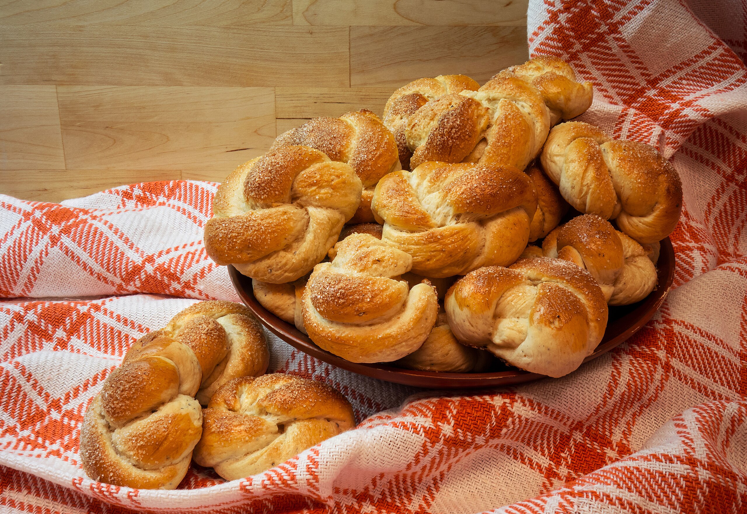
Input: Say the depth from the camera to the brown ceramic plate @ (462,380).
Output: It's about 54.9 cm away.
